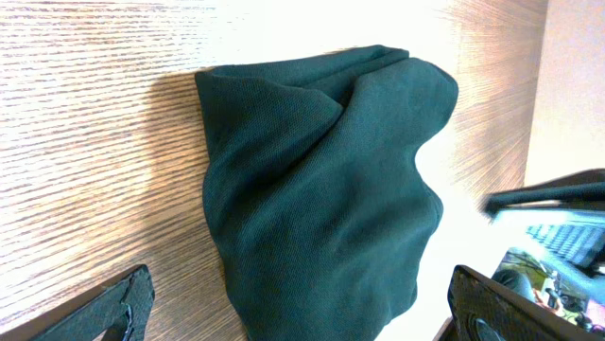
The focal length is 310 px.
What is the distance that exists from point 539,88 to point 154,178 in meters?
0.811

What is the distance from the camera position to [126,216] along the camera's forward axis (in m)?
0.132

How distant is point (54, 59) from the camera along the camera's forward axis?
0.107 metres

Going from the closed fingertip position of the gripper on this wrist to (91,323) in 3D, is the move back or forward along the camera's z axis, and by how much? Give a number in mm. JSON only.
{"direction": "back", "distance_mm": 26}

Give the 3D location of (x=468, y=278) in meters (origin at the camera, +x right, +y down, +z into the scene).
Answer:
(0.046, 0.030, 0.085)

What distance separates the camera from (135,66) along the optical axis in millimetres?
125

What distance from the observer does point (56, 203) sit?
114 mm

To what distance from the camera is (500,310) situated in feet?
0.234

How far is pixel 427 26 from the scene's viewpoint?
0.289m

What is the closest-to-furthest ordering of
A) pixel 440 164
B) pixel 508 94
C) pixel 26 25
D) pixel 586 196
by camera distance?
1. pixel 26 25
2. pixel 586 196
3. pixel 440 164
4. pixel 508 94

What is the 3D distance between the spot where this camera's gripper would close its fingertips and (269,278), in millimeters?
61

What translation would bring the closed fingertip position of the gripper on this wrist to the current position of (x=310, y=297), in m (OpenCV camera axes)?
(0.005, 0.031, 0.062)

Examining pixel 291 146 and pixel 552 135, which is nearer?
pixel 291 146

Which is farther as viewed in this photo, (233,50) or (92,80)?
(233,50)

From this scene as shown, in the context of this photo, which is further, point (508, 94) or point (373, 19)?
point (508, 94)

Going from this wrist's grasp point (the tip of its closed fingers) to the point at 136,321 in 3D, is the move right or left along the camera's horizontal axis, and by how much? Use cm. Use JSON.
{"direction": "left", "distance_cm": 4.7}

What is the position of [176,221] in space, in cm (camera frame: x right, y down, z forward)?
(-6.1, 2.4, 14.8)

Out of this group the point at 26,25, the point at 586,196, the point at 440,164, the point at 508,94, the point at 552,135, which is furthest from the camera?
the point at 552,135

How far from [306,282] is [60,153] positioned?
0.119 m

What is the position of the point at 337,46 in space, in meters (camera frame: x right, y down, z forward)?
(0.023, -0.084, 0.206)

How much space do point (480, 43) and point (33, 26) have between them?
17.61 inches

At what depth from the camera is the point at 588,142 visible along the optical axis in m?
0.629

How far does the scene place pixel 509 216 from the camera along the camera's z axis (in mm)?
192

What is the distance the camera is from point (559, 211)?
182 millimetres

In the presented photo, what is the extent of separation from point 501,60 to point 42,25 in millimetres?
545

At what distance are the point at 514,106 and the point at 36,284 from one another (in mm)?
689

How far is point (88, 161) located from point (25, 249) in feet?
0.122
